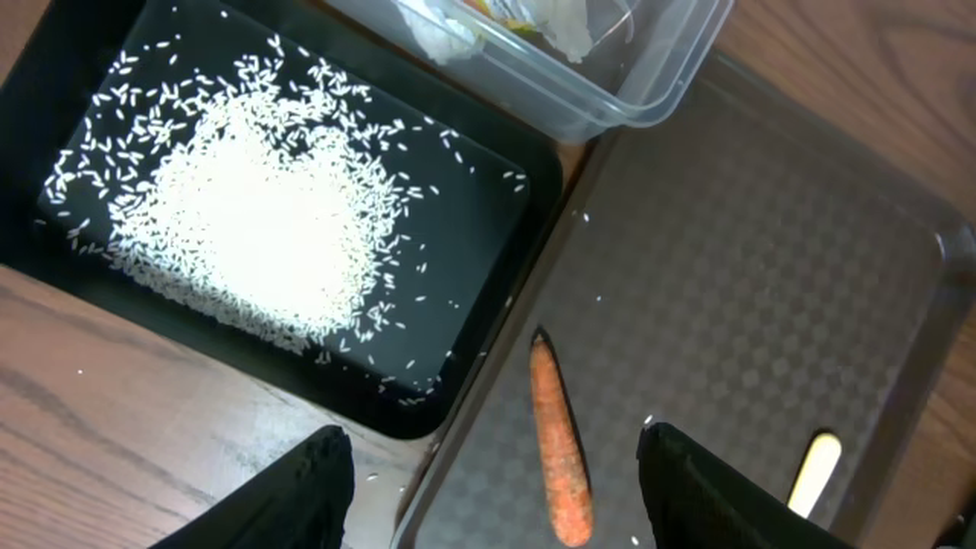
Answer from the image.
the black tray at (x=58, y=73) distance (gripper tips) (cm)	31
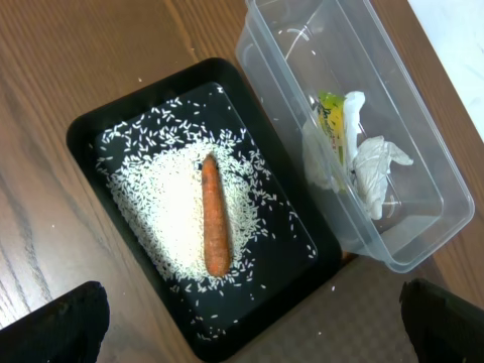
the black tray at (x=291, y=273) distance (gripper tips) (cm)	30
